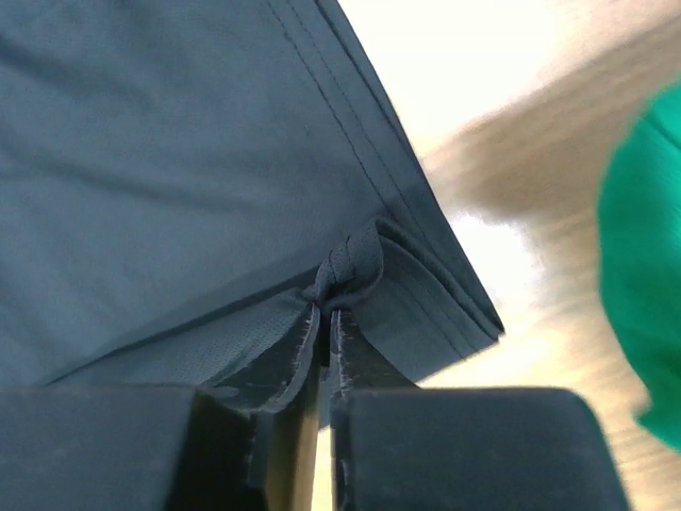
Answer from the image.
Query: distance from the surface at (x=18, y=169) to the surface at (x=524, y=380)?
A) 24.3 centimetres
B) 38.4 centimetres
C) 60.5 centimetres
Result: A
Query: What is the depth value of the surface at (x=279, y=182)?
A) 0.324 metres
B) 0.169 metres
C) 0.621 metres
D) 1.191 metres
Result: B
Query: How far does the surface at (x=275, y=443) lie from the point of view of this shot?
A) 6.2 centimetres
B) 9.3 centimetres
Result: A
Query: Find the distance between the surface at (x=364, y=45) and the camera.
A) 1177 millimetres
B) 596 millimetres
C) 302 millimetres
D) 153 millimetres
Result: D
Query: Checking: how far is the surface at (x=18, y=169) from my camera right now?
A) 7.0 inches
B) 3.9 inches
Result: A
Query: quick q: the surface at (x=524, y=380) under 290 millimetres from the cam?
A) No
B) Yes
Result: B
